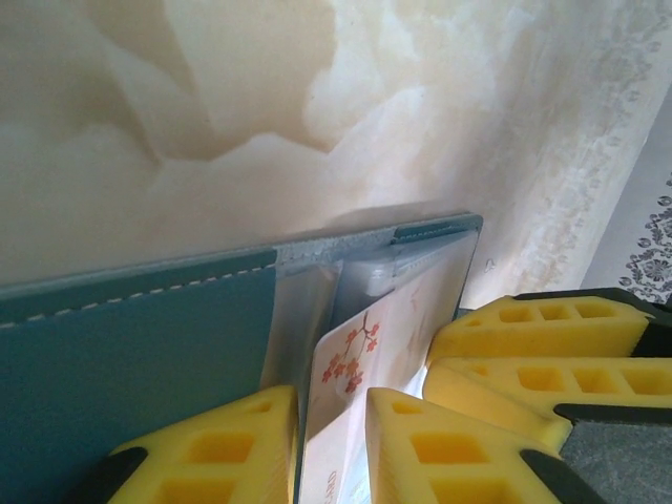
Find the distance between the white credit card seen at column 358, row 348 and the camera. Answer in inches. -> Looks like 3.6 inches.
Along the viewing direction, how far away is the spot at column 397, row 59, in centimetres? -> Maybe 8.5 centimetres.
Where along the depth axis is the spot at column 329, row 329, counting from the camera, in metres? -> It's roughly 0.099 metres from the lens.
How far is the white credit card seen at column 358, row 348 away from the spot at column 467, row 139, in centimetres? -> Straight line: 7.3 centimetres.
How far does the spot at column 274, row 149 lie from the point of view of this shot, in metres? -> It's 0.070 metres away.
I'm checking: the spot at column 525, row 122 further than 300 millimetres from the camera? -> no
